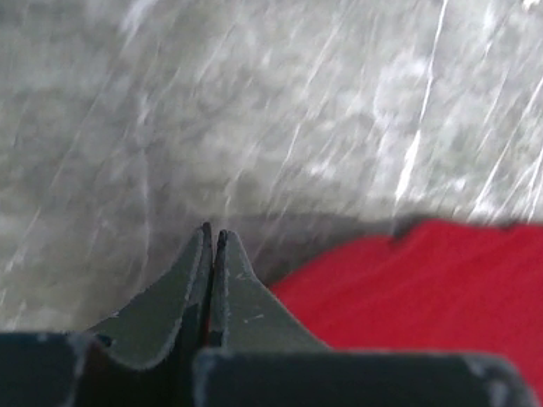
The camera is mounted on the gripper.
- Tell me the distance from the viewpoint to point (165, 0).
- 6.8 inches
- does point (28, 210) exceed 10 inches in distance from the camera
True or false?
- false
- Compute the depth of point (330, 183) in camera coordinates.
- 9.3 inches
- If I'm looking through this camera, how far away is point (323, 146)?
- 8.9 inches
- For this image, determine the depth of point (539, 382).
- 13.6 inches
- What is the Euclidean distance between point (323, 146) and point (330, 183)?
- 0.7 inches
- depth from camera for point (261, 192)
- 8.6 inches
- camera to point (340, 302) distance pls
- 9.6 inches
